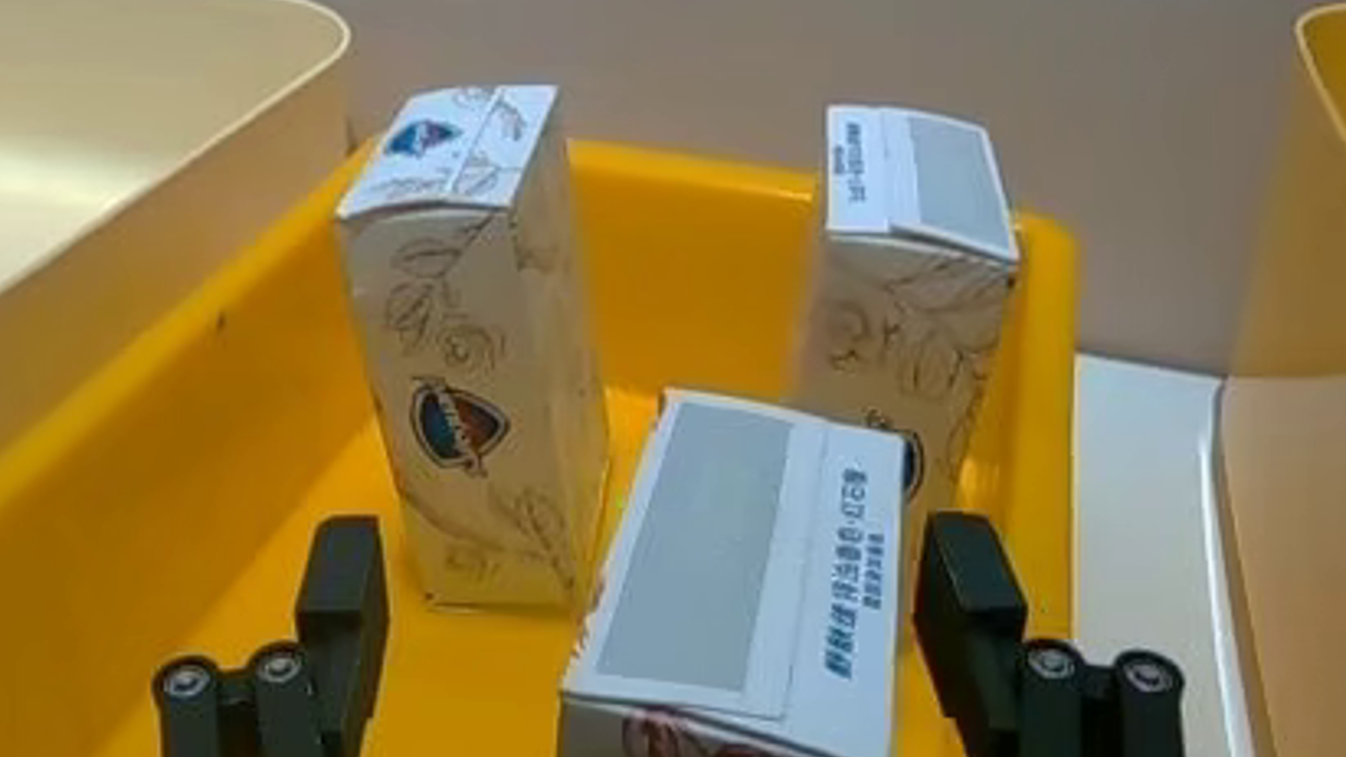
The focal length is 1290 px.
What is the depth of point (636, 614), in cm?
14.5
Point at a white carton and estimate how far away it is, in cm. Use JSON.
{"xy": [456, 224], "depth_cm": 23.4}
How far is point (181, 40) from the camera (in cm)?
43.8
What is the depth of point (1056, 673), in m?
0.146
